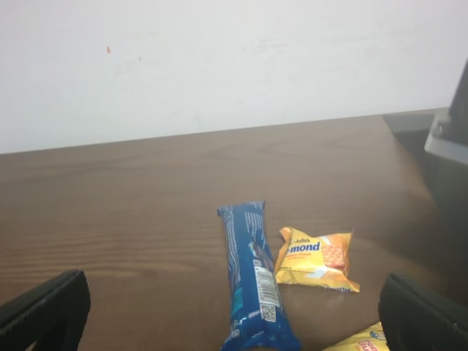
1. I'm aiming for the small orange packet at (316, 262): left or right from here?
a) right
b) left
a
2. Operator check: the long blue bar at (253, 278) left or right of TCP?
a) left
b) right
b
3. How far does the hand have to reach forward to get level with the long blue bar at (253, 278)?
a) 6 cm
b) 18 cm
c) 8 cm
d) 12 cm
d
